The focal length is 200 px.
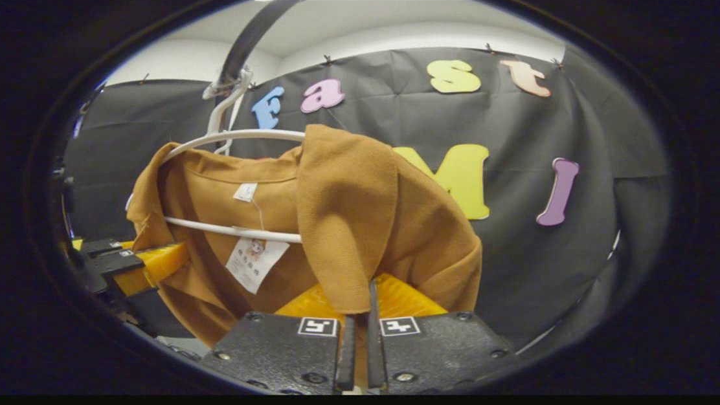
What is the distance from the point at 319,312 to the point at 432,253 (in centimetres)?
9.3

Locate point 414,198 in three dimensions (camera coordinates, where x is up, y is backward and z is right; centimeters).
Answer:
(0.3, -12.6, 3.6)

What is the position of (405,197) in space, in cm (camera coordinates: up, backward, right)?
(0.4, -12.6, 3.0)

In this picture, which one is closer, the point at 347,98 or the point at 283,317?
the point at 283,317

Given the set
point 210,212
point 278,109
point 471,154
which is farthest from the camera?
point 278,109

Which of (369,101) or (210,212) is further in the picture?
(369,101)

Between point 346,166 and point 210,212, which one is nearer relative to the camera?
point 346,166

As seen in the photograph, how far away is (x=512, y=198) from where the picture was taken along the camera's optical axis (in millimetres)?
454

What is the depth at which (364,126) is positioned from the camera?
2.030 ft

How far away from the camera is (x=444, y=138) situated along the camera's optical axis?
52.4 centimetres

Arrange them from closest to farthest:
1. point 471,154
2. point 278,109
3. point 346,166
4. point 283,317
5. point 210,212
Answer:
point 283,317
point 346,166
point 210,212
point 471,154
point 278,109

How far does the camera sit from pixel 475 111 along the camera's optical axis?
46.2 centimetres

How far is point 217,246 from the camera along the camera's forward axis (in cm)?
15.1

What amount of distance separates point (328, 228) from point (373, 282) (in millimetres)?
50

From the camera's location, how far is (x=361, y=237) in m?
0.12

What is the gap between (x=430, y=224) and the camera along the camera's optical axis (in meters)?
0.13

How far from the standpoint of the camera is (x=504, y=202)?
46.9 centimetres

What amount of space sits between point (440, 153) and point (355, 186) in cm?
51.4

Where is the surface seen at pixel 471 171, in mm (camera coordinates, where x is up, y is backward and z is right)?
(111, -505, 331)

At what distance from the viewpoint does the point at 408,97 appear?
0.54m

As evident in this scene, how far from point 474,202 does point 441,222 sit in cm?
48.0

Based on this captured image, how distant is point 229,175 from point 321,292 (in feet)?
0.49

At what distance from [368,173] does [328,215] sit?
3.6 cm
